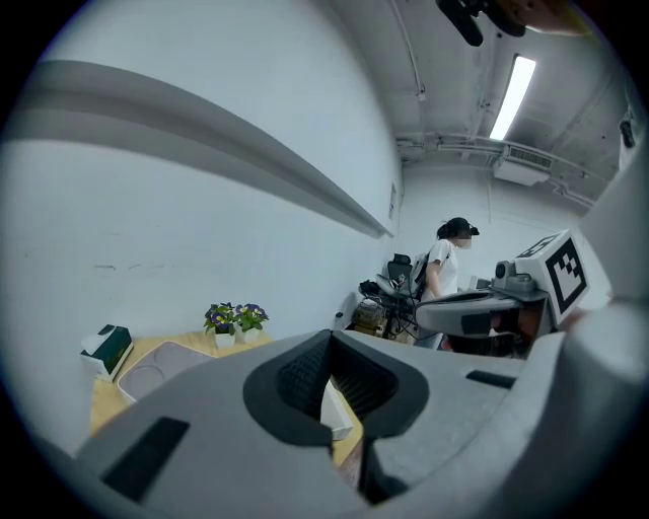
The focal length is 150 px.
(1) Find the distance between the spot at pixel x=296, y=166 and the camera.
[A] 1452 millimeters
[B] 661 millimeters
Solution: [B] 661 millimeters
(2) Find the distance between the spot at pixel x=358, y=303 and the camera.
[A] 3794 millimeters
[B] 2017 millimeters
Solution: [B] 2017 millimeters
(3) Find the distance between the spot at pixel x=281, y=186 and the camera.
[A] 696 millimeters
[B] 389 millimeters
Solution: [A] 696 millimeters
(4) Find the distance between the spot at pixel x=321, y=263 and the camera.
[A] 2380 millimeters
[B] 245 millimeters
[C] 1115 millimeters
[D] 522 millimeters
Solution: [C] 1115 millimeters
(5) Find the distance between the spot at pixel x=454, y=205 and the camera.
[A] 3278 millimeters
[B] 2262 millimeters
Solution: [B] 2262 millimeters
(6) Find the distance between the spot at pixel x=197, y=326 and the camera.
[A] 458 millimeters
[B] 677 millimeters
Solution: [A] 458 millimeters
